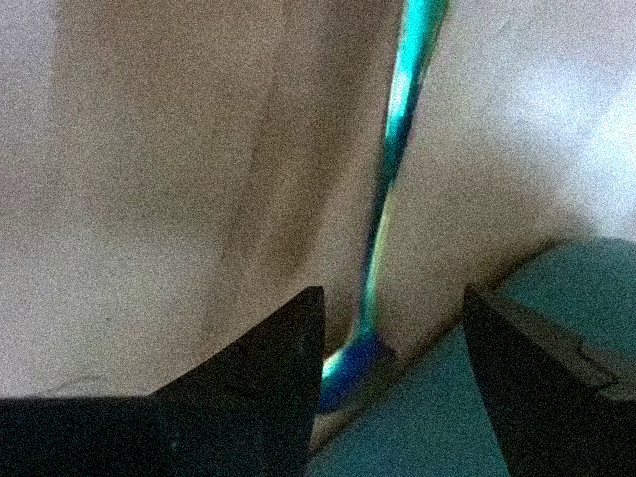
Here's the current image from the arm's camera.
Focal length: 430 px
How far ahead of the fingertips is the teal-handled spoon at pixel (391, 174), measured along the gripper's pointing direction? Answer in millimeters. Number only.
16

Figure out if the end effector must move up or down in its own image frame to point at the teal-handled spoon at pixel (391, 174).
up

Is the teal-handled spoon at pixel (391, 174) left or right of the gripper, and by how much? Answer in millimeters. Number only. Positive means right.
-3

